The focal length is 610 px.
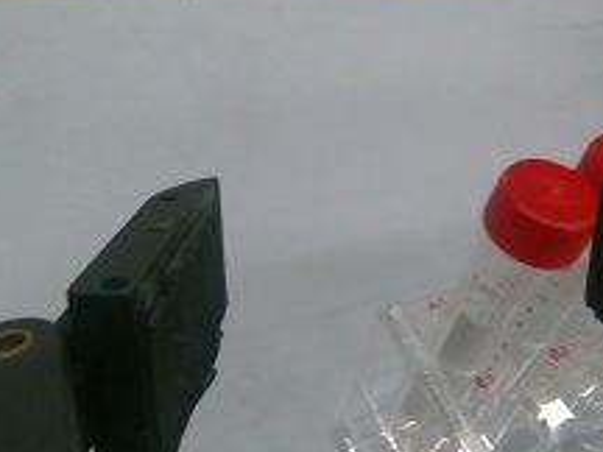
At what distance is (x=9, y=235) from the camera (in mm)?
249

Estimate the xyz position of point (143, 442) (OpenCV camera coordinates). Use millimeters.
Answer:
(-19, 26, 76)

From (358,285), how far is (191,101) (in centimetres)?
13.8

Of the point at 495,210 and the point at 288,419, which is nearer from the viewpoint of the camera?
the point at 495,210

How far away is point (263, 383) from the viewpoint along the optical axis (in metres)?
0.218

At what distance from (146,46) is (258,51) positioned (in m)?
0.063

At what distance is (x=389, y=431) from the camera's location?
207 mm

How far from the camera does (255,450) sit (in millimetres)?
202

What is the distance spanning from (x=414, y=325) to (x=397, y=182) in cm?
14.9

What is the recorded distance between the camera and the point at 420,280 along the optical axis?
0.257 metres

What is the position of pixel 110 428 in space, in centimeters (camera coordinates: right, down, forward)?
(-2.3, 2.5, 7.6)

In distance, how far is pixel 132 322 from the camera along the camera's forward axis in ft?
0.232

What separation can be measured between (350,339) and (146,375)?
0.549 ft

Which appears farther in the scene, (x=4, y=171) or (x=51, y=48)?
(x=51, y=48)

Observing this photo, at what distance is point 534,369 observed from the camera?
15.4cm

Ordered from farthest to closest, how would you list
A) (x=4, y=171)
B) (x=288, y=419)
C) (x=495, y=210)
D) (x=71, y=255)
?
1. (x=4, y=171)
2. (x=71, y=255)
3. (x=288, y=419)
4. (x=495, y=210)

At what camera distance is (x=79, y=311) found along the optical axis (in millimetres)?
72

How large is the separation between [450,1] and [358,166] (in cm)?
20.4

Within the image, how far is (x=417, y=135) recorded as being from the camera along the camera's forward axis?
12.75 inches

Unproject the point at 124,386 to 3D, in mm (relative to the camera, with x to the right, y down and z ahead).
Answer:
(-21, 19, 74)

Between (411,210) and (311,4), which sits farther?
(311,4)

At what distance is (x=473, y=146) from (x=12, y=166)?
22.5 centimetres

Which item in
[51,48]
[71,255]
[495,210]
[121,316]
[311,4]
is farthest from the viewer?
[311,4]
